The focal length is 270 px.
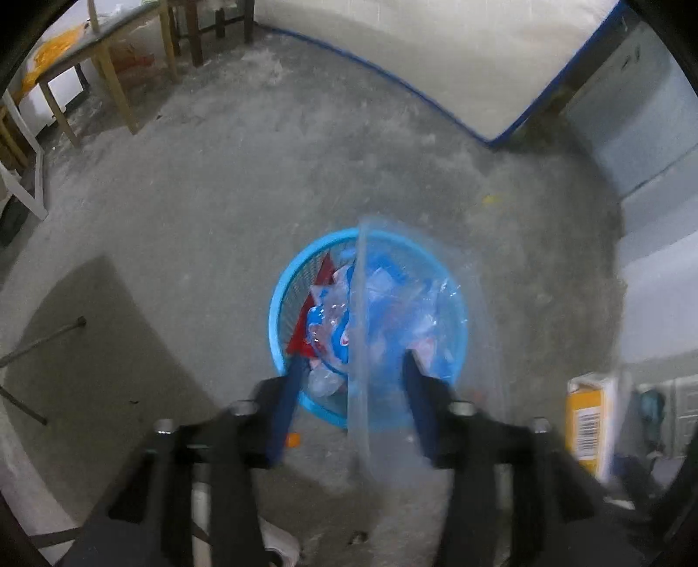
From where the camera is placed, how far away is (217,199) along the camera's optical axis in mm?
323

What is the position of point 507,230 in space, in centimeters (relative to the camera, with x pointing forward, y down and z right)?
(40.2, -11.0, 27.6)

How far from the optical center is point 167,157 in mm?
321

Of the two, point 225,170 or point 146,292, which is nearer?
point 146,292

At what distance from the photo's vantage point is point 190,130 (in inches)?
13.35

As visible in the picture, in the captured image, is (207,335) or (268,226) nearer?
(207,335)

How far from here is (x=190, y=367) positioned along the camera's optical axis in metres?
0.273

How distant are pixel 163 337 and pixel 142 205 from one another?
0.203 m

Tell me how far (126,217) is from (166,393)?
26.0 centimetres

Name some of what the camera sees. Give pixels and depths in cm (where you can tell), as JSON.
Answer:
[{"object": "clear plastic container", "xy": [384, 340]}, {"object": "blue mesh wastebasket", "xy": [289, 308]}, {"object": "concrete floor", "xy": [209, 209], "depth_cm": 31.8}]

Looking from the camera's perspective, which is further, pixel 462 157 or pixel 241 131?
pixel 462 157

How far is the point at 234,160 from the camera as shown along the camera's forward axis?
13.36 inches

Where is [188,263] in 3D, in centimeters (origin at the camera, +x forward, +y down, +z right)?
(29.9, -3.8, -20.5)

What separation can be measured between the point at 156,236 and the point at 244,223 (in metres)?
0.132

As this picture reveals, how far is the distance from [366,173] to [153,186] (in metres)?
0.330

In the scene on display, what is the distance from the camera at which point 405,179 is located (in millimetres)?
377

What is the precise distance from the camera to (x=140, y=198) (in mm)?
299

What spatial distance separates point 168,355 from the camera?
269mm
